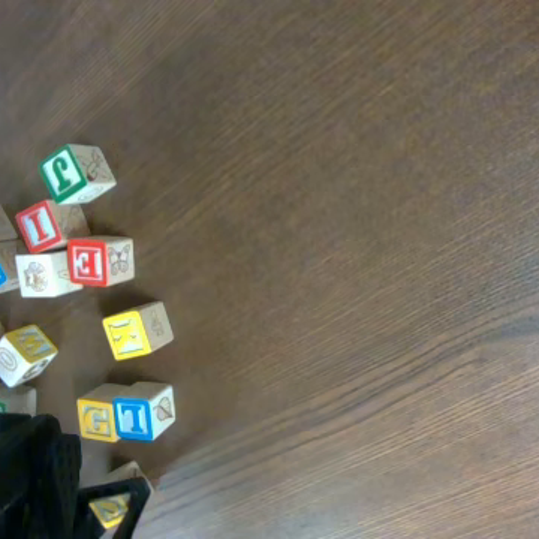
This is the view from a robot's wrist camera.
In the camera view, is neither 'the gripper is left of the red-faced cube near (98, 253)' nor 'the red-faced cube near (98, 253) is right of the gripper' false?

no

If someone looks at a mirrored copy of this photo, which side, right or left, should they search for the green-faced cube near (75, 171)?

right

